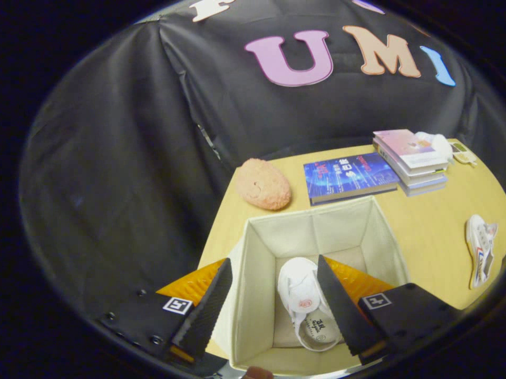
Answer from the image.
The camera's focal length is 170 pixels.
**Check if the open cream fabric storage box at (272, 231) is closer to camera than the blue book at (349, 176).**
Yes

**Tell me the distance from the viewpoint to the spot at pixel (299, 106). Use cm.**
59.6 centimetres, roughly.

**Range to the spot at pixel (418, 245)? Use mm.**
It's 221 millimetres away.

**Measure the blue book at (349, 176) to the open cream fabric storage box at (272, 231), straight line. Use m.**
Estimated: 0.301 metres.

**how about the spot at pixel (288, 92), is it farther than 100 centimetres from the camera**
No

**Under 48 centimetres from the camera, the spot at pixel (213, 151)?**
No

